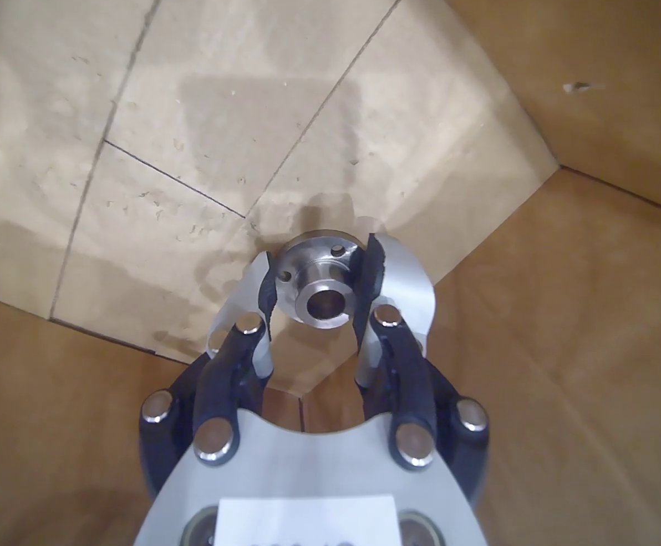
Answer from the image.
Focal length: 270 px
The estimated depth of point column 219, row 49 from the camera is 81 millimetres.
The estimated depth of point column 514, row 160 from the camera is 122 millimetres.
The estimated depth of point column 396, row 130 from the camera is 106 millimetres.
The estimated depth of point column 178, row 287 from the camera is 137 millimetres.
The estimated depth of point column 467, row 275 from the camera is 150 millimetres.
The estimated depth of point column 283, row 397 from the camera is 206 millimetres.
